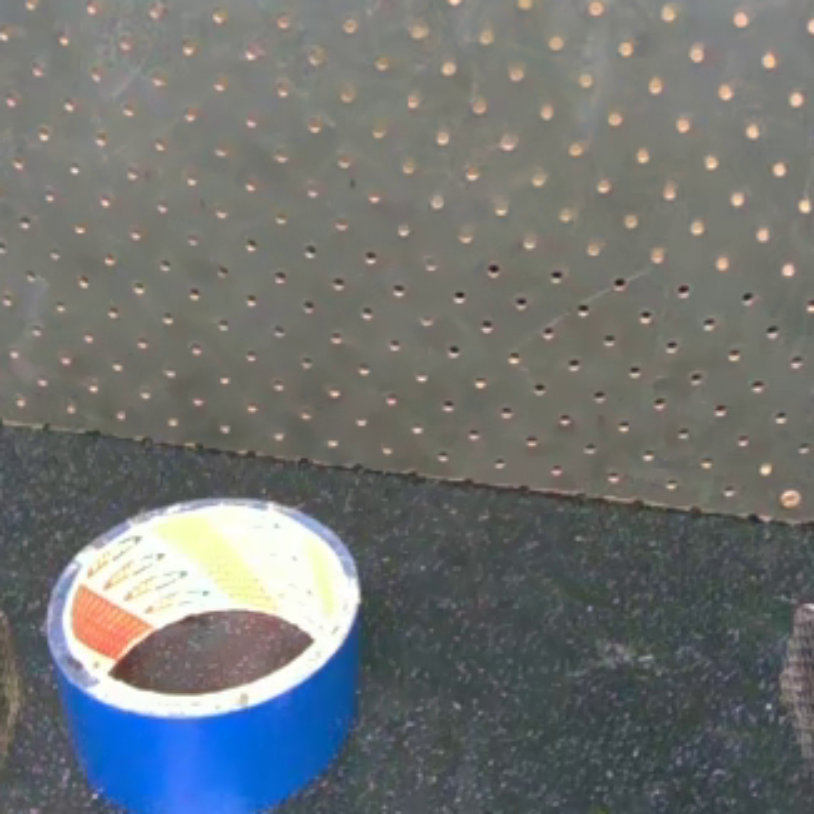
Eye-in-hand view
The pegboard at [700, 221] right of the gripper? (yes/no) yes
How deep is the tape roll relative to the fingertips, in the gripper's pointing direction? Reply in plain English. Still 15.0 cm.
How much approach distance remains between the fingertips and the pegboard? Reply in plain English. 23.5 cm or so.
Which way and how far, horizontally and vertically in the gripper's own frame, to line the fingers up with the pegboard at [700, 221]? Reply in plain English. Move 11.0 cm to the right and 2.5 cm down.
